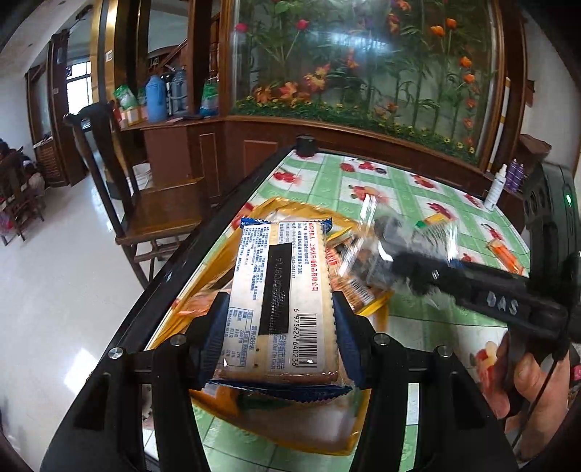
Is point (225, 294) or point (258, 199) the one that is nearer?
point (225, 294)

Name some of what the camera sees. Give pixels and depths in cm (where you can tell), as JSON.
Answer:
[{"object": "orange snack pack", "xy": [505, 256]}, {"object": "yellow snack box", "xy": [291, 212], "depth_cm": 33.8}, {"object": "flat cracker pack", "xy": [283, 291], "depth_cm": 11.1}, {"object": "spray bottle", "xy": [496, 187]}, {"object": "wooden chair", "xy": [145, 203], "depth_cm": 89.1}]

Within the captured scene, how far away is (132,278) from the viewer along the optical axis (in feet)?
3.689

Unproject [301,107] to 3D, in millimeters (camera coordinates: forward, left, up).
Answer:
(1173, -135, 782)

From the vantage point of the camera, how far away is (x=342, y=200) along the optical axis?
0.435 m

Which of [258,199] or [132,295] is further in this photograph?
[132,295]

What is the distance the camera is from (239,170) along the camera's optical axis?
1.470 m

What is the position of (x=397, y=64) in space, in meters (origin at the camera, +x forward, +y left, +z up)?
(0.873, -0.688, 1.013)

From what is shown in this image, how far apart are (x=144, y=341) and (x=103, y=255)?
5.096 ft

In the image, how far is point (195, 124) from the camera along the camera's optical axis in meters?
1.195

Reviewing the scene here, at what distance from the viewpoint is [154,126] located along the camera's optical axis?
3.912 ft

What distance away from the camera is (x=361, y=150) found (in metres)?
1.195

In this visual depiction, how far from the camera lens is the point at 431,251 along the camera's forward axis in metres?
0.144

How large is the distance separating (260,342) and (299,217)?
260 millimetres

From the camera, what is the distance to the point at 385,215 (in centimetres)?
17.7

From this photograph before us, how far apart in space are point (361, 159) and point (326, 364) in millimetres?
676

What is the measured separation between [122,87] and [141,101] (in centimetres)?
22.7

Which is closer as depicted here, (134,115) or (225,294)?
(225,294)
